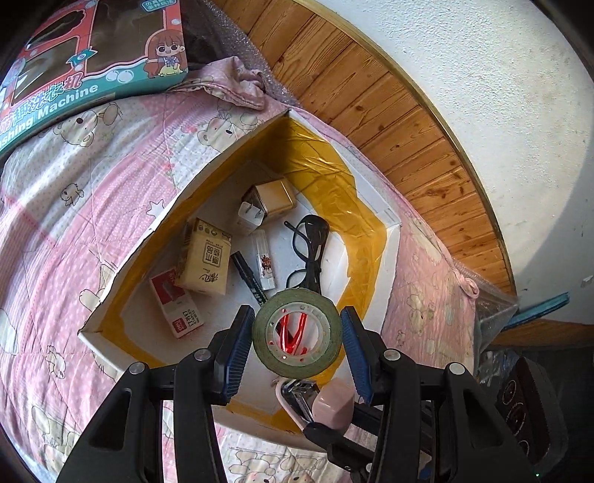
viewer distance to the point at x=127, y=264	12 cm
lens-to-point at x=132, y=198 distance	22 cm
depth at the point at x=239, y=85	33 cm
depth at the point at x=388, y=242	30 cm
estimated 3D distance, the point at x=294, y=348 to the point at x=127, y=264	21 cm
the point at x=294, y=348 z-depth	26 cm
closer: the point at x=253, y=238 or the point at x=354, y=90	The point at x=253, y=238
